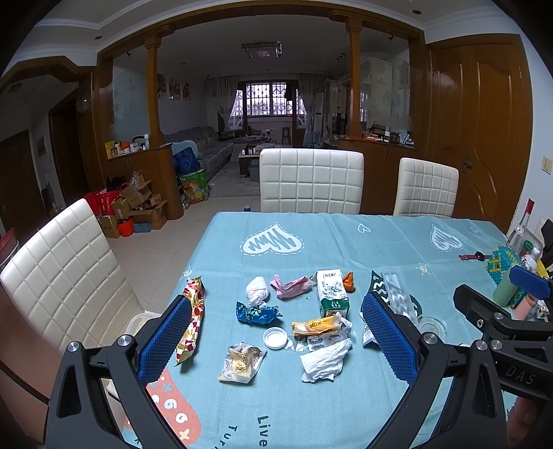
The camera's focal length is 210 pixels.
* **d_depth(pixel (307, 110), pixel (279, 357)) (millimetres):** 4649
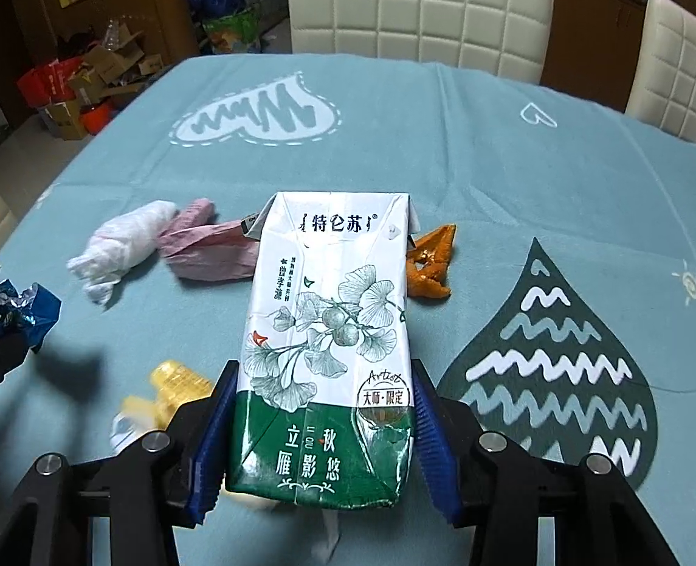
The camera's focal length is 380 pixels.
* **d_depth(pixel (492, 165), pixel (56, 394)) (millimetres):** 113
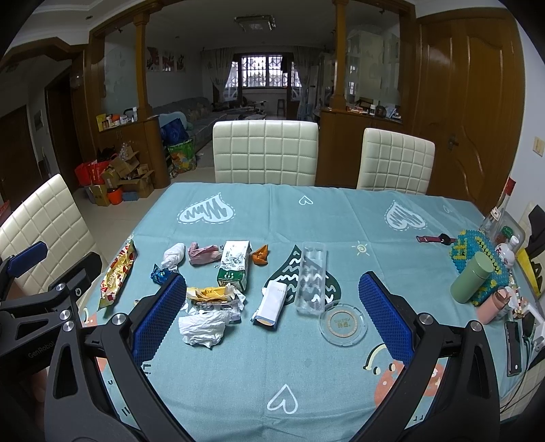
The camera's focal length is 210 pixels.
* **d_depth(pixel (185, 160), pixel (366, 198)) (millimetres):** 1885
